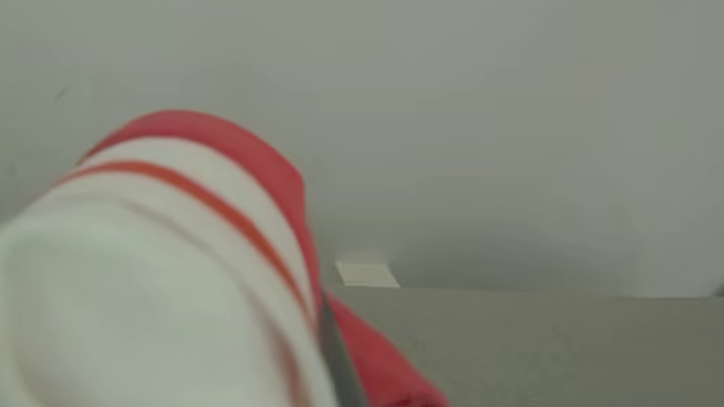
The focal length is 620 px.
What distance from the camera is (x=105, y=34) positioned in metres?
0.448

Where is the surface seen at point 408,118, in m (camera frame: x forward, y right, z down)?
(0.593, 0.042, -0.081)

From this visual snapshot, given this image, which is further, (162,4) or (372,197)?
(372,197)

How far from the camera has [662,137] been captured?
712 millimetres

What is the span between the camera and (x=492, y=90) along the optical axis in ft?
1.972

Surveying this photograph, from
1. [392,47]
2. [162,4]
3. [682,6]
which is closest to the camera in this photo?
[162,4]

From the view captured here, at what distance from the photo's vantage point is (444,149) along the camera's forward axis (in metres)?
0.632

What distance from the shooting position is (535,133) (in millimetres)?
654

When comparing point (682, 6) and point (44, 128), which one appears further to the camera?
point (682, 6)

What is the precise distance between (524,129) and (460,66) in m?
0.113

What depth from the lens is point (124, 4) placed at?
0.439m

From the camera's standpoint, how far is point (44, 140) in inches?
19.23

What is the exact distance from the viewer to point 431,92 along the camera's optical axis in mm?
582

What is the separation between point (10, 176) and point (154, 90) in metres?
0.152

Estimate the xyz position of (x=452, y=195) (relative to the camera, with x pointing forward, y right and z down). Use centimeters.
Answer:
(67.5, 9.2, -1.0)

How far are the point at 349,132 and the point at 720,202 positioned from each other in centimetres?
50.3

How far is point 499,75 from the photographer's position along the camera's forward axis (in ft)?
1.948

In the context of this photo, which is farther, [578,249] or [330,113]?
[578,249]

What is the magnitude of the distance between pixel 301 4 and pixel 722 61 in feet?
1.449

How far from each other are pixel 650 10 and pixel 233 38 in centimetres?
38.1

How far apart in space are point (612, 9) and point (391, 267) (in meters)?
0.341

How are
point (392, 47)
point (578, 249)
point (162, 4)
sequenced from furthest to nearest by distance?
point (578, 249), point (392, 47), point (162, 4)

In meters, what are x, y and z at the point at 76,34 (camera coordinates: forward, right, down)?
(0.440, -0.219, -0.130)
